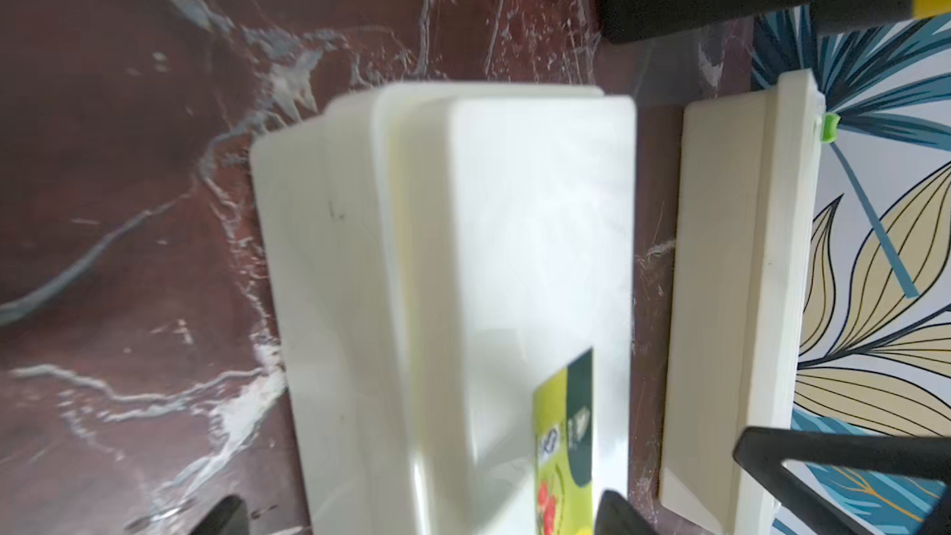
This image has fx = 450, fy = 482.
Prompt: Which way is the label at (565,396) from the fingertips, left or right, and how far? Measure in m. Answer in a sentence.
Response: In the left-right direction, the label at (565,396) is displaced from the claw by 0.037 m to the right.

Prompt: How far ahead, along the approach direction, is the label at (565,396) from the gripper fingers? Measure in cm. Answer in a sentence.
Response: The forward distance from the fingertips along the gripper's pointing direction to the label at (565,396) is 2.4 cm.

